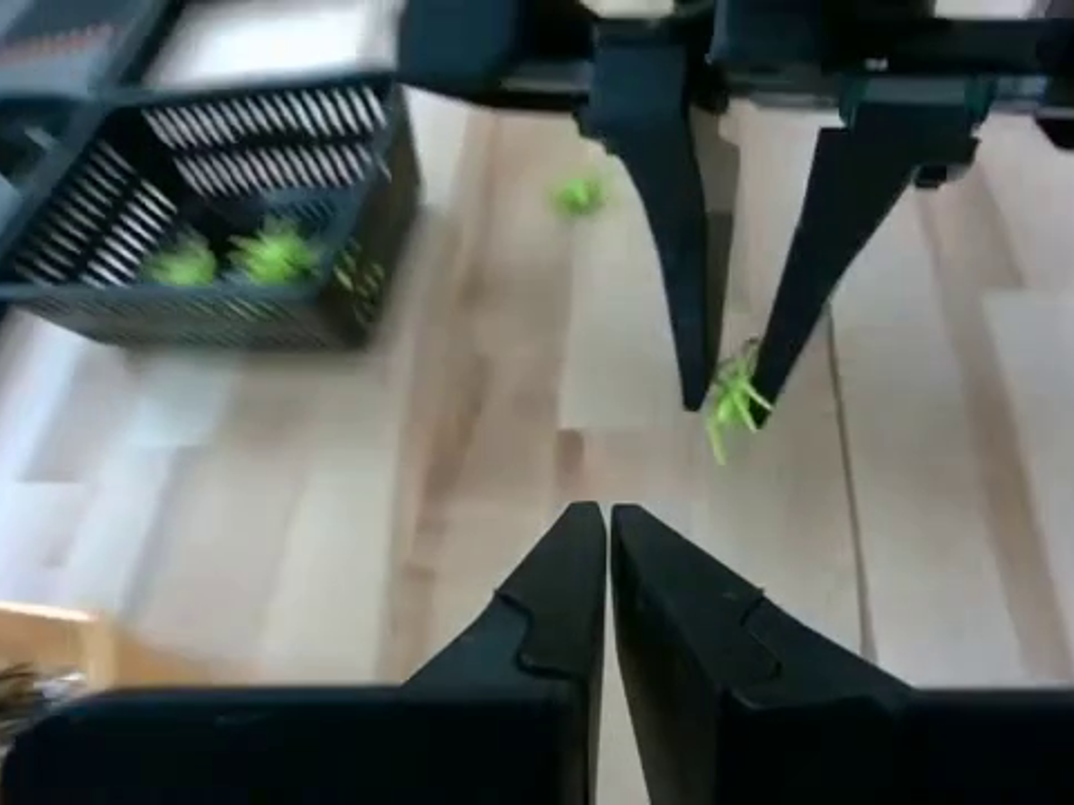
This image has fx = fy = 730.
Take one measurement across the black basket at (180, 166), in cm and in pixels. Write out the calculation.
Physical span ≈ 15.9 cm
Opposite edges: (16, 210), (415, 210)
Apparent span = 415 − 16 = 399 px
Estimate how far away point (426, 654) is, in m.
0.207
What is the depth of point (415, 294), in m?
0.282
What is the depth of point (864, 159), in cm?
14.6
